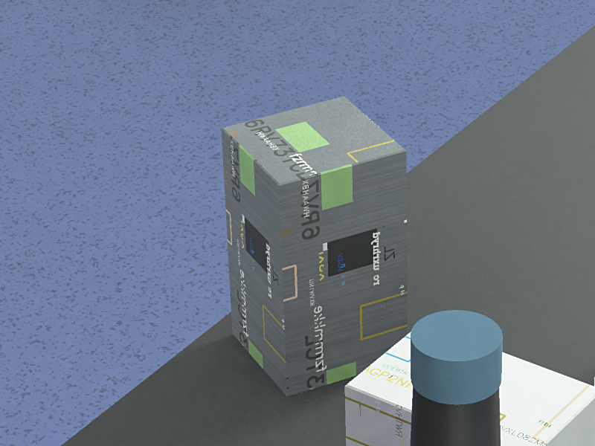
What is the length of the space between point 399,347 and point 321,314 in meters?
0.224

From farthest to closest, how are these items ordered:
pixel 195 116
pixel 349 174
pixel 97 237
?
pixel 195 116, pixel 97 237, pixel 349 174

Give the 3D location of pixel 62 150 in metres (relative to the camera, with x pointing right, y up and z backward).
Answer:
(-0.340, 0.105, -3.183)

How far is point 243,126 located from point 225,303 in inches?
64.56

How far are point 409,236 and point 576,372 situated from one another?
172 mm

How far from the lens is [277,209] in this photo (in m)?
1.145

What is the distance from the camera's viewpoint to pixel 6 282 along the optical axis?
288.1 centimetres

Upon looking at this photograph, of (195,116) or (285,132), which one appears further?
(195,116)

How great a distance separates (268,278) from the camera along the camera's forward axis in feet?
3.883

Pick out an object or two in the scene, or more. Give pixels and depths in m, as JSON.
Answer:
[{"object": "box", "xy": [315, 242], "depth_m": 1.163}]

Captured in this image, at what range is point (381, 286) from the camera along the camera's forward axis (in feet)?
3.930

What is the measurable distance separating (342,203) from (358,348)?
9.6 cm

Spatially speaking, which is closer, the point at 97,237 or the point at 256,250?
the point at 256,250

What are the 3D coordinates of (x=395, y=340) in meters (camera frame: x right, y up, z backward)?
(0.054, -0.065, -1.221)

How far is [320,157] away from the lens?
115.8cm

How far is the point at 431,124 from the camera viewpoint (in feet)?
10.557

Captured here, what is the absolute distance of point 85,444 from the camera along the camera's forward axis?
1.174 metres

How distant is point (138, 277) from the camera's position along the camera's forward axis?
2.881m
